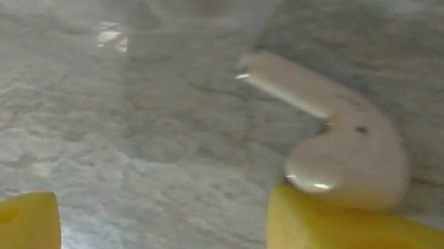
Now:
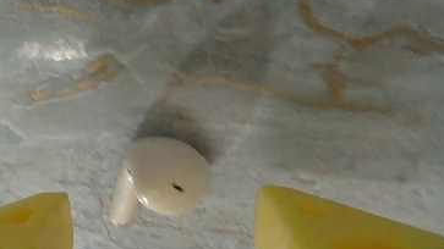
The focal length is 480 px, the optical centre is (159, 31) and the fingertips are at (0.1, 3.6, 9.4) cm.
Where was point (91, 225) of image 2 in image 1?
[229, 155]
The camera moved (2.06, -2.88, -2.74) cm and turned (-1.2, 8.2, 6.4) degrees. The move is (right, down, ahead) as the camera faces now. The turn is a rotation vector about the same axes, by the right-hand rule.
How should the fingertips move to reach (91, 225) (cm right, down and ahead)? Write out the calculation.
Match in image 1: (229, 155)
Lens distortion: small
With the camera's turn undone = (229, 155) rotated by (1.2, -8.2, -6.4) degrees = (172, 138)
Disparity in y = 138 − 225 = -87 px
Pixels from centre = 138 − 31 = 107 px
Depth = (focal length × move down − pixels from centre × move ahead) / disparity = (480 × (-2.88) − 107 × (-2.74)) / (-87) = (-1382.4 − (-293.18)) / (-87) = -1089.22 / (-87) = 12.5 cm
Right of the camera = (x − centre x) × depth / focal length = (91 − 159) × 12.5 / 480 = -1.8 cm
Down from the camera = (y − centre y) × depth / focal length = (225 − 31) × 12.5 / 480 = 5.1 cm
Offset = (right, down, depth) − fingertips = (-1.8, 5.1, 12.5) − (0.1, 3.6, 9.4) = (-1.9, 1.5, 3.1) cm
Between the fingers? no
